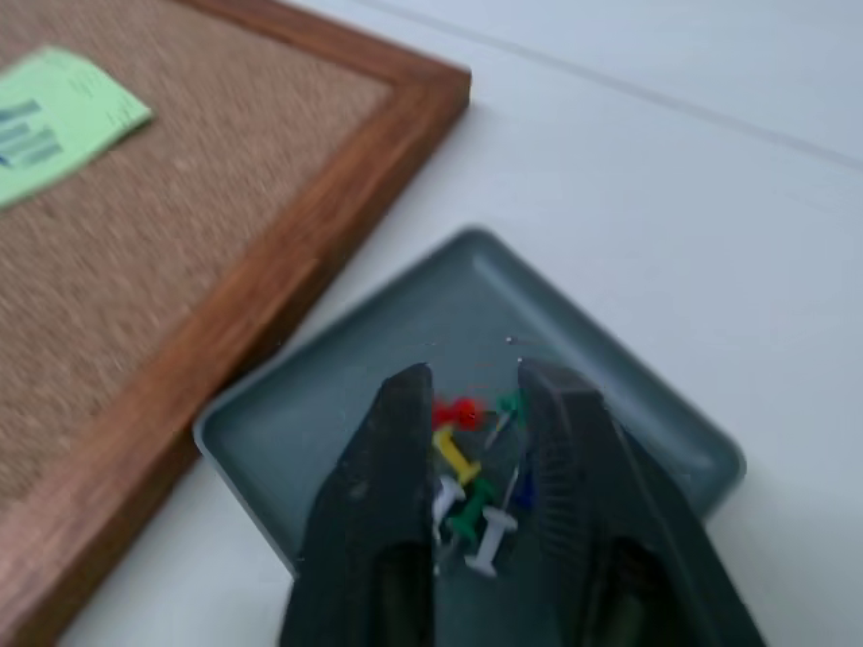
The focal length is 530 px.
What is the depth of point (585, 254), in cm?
16.2
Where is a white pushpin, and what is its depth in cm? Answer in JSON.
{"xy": [502, 522], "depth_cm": 11.8}
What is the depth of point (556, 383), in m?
0.08
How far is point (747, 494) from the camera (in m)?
0.13
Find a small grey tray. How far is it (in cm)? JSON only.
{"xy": [472, 310], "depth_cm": 14.5}
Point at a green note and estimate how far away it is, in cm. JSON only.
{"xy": [64, 111], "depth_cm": 16.2}
